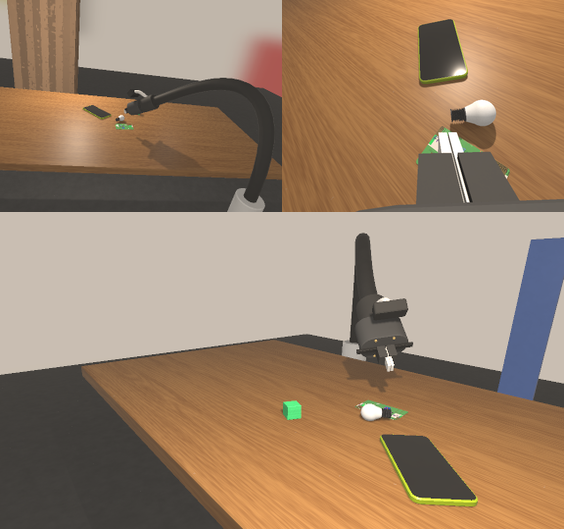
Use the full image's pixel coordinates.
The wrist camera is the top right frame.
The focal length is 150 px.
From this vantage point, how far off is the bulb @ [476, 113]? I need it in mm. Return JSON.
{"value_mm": 158}
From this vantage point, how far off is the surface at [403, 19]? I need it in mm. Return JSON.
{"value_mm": 339}
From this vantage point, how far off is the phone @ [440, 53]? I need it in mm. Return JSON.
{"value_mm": 243}
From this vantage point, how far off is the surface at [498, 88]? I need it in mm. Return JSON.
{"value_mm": 196}
